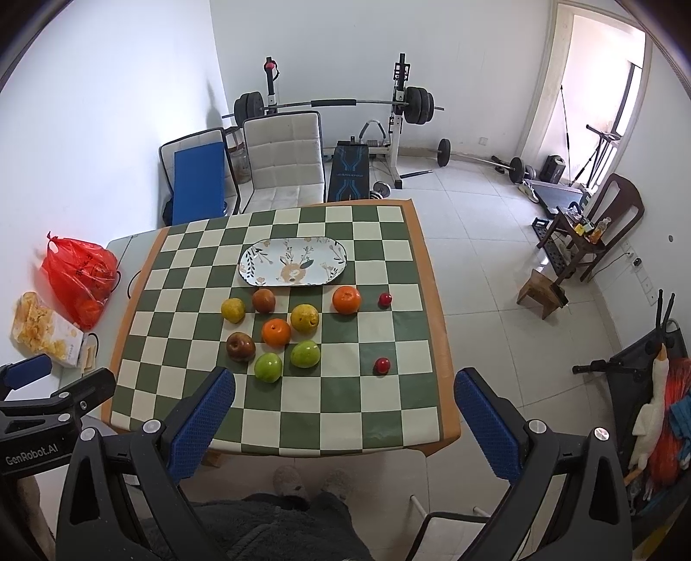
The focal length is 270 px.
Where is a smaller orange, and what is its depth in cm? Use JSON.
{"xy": [346, 298], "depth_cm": 56.7}
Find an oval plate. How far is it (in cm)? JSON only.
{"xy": [281, 262], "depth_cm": 67.4}
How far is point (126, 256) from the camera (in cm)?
72.4
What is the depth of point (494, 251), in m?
1.661
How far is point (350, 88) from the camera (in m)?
1.766
